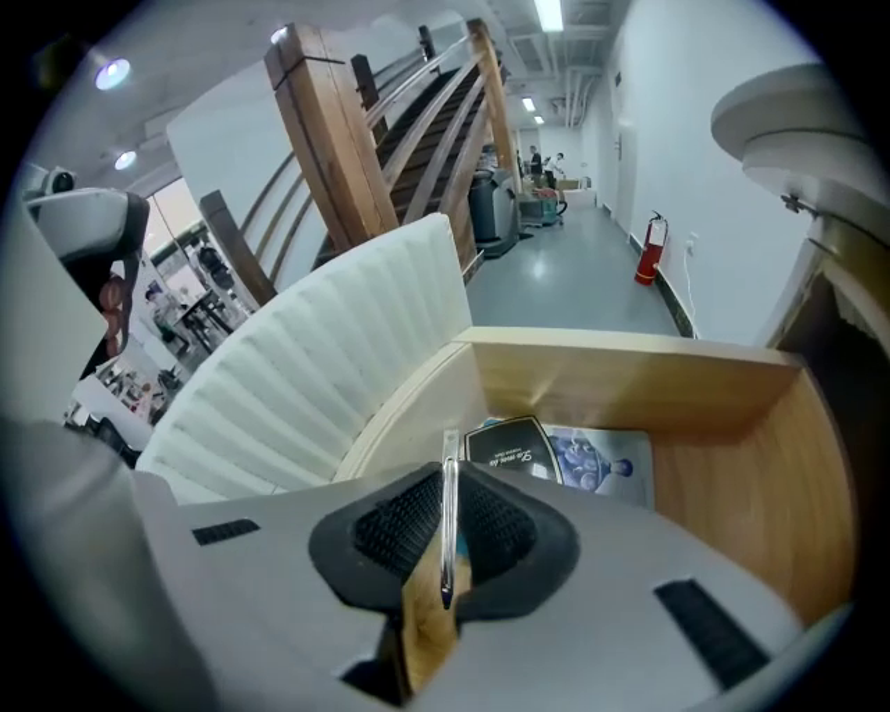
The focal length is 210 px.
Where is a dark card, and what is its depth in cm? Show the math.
Position in the image: (511, 440)
Edge pixels: (468, 432), (552, 451)
Size in the image = √((552 − 468)² + (451 − 432)²) = 86 px
Real size ≈ 6.8 cm
Depth = focal length × real size ÷ size in the image = 210 × 6.8 ÷ 86 = 16.6 cm
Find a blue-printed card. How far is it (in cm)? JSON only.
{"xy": [601, 460], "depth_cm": 13.8}
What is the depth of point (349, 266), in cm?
8.0
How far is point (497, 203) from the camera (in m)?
1.47
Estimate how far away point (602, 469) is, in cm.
13.4
